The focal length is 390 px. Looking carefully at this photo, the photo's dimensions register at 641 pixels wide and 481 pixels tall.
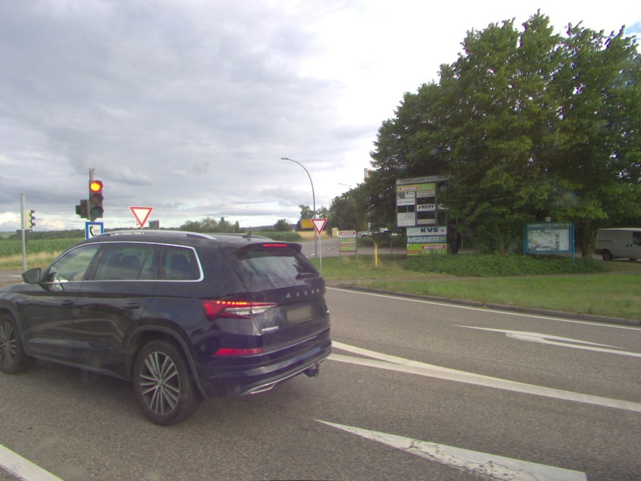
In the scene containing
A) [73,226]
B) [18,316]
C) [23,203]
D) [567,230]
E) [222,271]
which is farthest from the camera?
[567,230]

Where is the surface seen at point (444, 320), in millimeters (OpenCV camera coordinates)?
(2573, 1624, 8398)

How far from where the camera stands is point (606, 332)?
759 centimetres

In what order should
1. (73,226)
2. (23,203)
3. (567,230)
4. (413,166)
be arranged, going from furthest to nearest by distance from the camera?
(413,166) → (567,230) → (23,203) → (73,226)

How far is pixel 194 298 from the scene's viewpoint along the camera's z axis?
3.14 m

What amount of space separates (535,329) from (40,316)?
25.9 feet

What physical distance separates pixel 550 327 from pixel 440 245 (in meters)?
17.9

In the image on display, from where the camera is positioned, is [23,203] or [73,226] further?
[23,203]

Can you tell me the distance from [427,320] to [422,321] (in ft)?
0.39

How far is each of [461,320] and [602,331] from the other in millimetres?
2423

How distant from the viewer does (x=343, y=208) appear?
55048 millimetres

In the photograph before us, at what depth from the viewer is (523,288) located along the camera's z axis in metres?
13.7

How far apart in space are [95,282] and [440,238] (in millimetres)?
23716

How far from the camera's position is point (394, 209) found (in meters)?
31.5

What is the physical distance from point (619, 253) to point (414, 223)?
1251 centimetres

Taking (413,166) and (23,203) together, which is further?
(413,166)

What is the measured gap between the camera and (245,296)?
3127 mm

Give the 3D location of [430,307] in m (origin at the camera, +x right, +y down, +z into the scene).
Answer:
(2.77, 1.64, 10.18)

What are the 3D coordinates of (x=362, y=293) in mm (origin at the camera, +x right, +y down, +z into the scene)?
(1346, 1668, 12905)

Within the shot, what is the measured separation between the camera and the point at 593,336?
7180 mm

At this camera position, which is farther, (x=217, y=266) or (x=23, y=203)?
(x=23, y=203)

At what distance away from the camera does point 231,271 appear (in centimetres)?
317

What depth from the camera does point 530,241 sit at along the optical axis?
67.8ft
